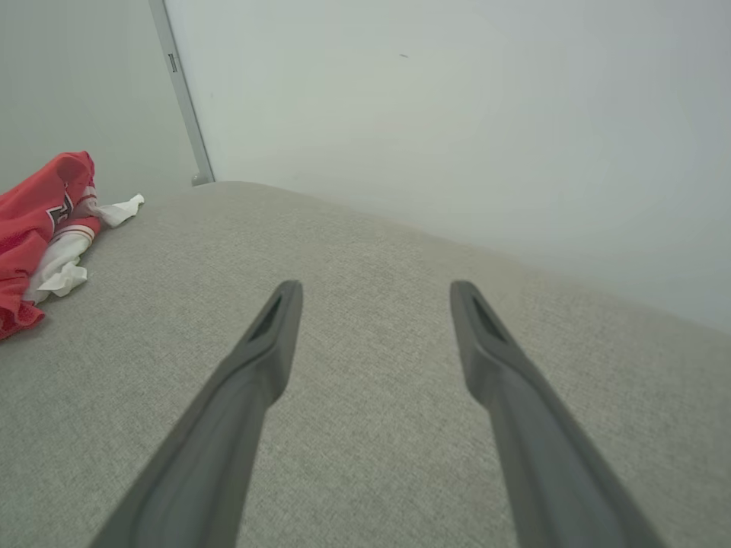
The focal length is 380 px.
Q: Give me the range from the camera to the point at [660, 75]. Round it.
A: Roughly 13in.
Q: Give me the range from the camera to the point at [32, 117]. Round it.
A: Roughly 25in.
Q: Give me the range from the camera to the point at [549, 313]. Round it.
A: Roughly 11in.
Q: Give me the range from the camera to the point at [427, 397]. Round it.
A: Roughly 9in.
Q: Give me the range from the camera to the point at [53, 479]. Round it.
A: Roughly 8in.
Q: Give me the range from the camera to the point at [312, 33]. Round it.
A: Roughly 22in.
